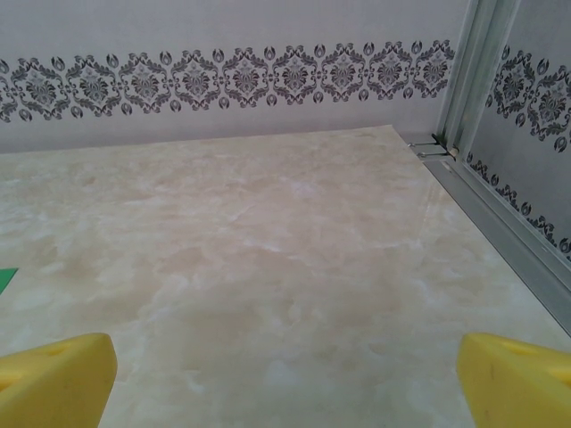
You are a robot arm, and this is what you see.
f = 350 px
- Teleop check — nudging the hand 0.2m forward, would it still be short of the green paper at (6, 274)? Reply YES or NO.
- NO.
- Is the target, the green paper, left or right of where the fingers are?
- Left.
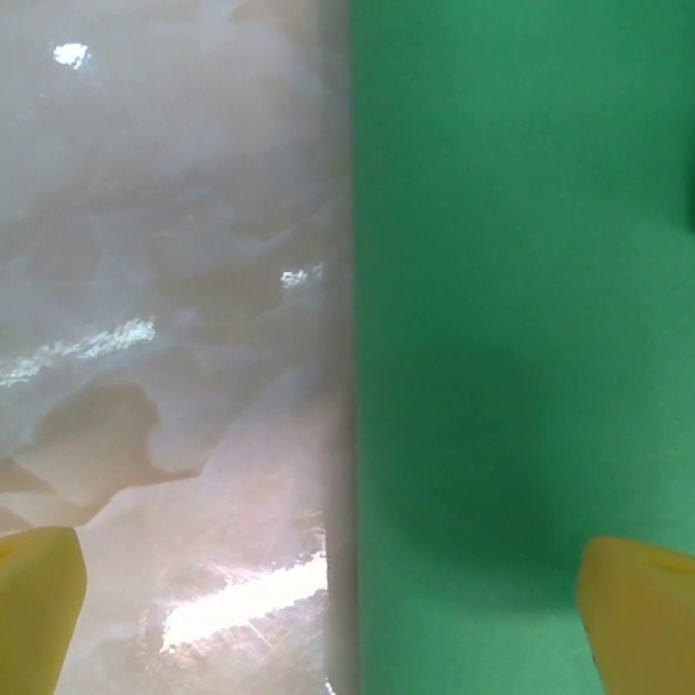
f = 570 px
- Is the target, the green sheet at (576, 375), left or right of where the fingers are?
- Right.
